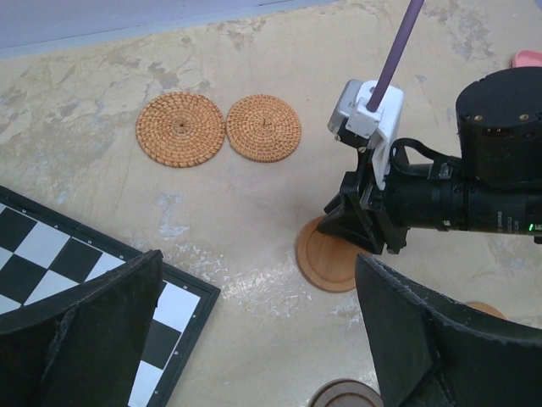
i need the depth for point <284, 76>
Point <284, 76> lies at roughly 46.4 centimetres from the camera.

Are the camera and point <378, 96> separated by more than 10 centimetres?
Yes.

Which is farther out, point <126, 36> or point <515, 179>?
Seen from the camera, of point <126, 36> and point <515, 179> the further one is point <126, 36>.

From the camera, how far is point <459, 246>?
Seen from the camera, point <459, 246> lies at a depth of 41.4 centimetres.

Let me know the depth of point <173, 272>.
Point <173, 272> has a depth from the camera of 32.9 centimetres.

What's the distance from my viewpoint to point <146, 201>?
Judging by eye, point <146, 201> is 37.1 centimetres from the camera.

